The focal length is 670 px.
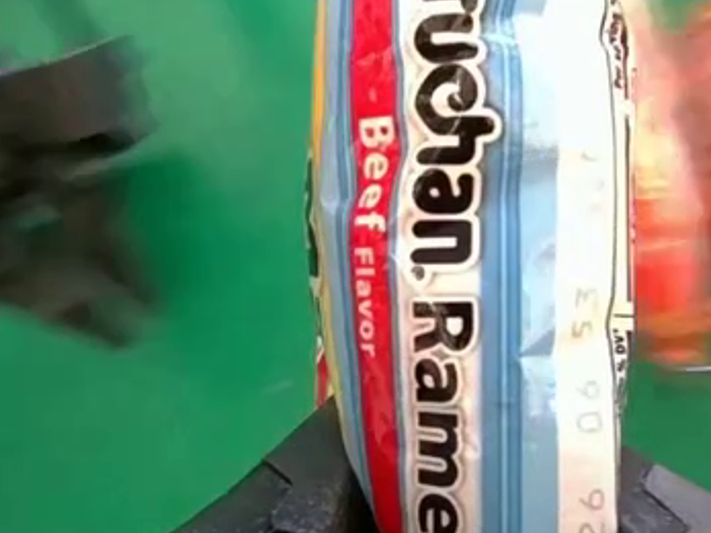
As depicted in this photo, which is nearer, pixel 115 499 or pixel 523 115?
pixel 523 115

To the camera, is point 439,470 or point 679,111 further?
point 679,111

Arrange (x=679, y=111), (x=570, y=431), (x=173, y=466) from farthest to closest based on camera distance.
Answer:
1. (x=173, y=466)
2. (x=679, y=111)
3. (x=570, y=431)

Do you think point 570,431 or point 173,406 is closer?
point 570,431

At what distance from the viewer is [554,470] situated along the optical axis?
5.9 cm

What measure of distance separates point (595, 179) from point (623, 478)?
32 millimetres

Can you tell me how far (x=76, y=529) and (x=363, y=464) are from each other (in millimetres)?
337

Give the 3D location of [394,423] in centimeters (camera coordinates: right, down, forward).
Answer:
(0.4, 1.5, 6.4)

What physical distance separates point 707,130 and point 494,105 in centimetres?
20.7

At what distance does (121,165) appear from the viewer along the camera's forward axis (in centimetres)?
42.8

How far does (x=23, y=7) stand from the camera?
0.527m

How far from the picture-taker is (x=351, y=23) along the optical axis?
7.0 cm

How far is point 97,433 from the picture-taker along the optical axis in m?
0.363

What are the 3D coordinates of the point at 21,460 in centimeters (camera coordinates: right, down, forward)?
(-18.8, 11.0, 37.7)

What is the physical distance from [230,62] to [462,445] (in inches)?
15.65

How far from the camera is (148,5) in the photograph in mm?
472

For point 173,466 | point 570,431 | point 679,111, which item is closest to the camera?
point 570,431

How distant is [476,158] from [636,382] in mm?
239

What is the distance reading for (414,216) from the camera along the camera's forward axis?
0.064 m

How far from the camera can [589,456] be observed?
0.194 ft

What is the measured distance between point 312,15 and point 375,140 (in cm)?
37.0

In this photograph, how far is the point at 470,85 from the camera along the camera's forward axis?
6.3 cm

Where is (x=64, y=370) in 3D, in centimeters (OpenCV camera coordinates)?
(-16.7, 6.0, 38.8)
